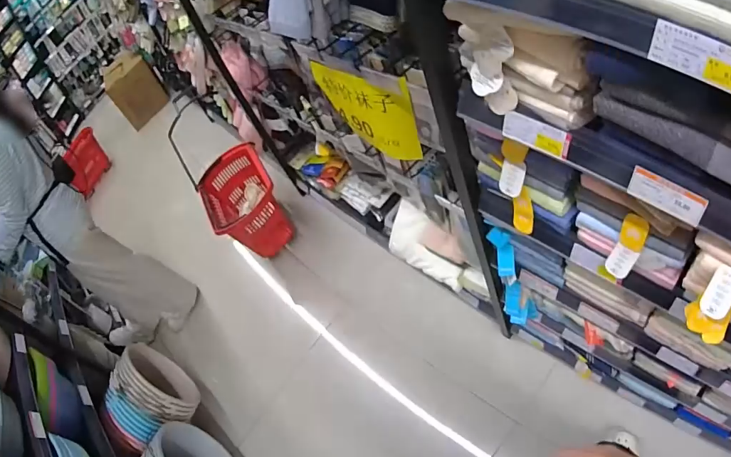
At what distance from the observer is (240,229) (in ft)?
5.697

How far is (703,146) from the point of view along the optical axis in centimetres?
32.4

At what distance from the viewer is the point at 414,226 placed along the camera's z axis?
4.678 feet

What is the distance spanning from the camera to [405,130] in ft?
2.936

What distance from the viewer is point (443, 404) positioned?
6.969 ft

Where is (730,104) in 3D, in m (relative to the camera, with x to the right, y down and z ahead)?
(0.303, -0.112, 0.267)

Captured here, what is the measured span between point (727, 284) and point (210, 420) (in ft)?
5.600

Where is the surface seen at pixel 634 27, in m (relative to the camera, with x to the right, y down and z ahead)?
(0.215, -0.176, 0.292)

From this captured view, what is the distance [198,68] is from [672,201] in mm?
1808

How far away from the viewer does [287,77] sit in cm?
154.5

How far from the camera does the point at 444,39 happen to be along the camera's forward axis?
0.527 meters

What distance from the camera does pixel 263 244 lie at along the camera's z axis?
187.9 cm

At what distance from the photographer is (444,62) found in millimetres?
554

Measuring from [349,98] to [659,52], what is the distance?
0.727m

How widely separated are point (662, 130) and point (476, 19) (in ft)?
0.829

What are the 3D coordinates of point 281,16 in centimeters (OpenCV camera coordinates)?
(-19.9, -41.5, 81.3)
